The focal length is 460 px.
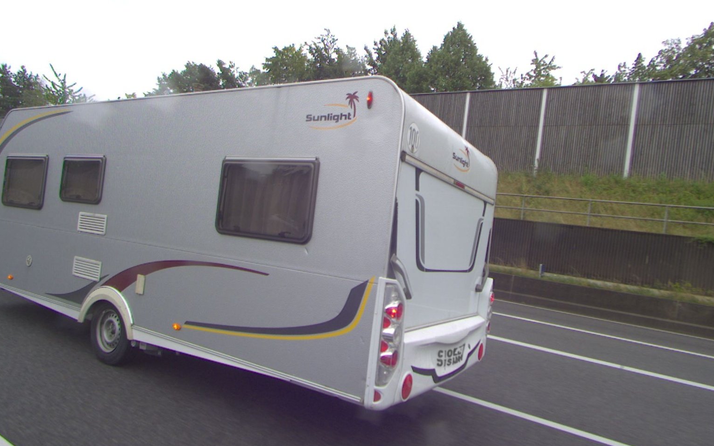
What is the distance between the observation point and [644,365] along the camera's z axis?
7.62 metres

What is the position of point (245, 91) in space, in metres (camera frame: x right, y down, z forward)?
(-0.84, -0.97, 3.57)

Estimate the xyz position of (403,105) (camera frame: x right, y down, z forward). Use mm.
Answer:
(295, -707, 2896)

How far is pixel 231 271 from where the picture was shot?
349 cm

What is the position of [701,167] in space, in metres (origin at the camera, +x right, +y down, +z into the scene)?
(14.61, -2.26, 19.13)

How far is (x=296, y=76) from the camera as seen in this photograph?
11.3 feet

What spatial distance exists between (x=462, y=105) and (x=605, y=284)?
15.5m

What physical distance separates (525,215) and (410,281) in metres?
0.75

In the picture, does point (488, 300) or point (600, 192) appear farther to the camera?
point (600, 192)

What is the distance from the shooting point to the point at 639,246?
50.6 feet

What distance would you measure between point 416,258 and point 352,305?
506mm

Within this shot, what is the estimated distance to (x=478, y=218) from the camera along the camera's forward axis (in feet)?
8.38

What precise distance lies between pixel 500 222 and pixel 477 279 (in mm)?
326

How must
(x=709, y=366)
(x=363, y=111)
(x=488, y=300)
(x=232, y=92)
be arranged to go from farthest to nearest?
(x=709, y=366), (x=232, y=92), (x=363, y=111), (x=488, y=300)

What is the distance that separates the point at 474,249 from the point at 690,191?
20.0 meters

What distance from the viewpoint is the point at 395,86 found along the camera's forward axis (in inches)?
115

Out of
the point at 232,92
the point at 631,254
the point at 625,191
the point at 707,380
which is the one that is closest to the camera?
the point at 232,92

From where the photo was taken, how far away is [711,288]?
1425 centimetres

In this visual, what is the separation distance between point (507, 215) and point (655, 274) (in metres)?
15.7

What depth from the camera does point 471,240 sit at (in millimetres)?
2576

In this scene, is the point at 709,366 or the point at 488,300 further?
the point at 709,366

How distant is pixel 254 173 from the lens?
3531 mm

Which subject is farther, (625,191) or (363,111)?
(625,191)
